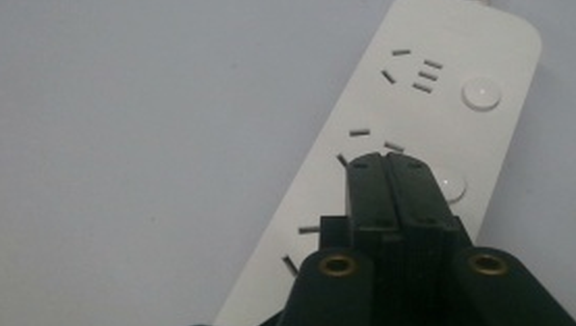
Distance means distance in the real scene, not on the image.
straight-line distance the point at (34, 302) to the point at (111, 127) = 8 centimetres
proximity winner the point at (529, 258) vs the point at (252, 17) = The point at (529, 258)
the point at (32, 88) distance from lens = 24 centimetres
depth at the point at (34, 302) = 19 centimetres
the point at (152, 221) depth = 20 centimetres
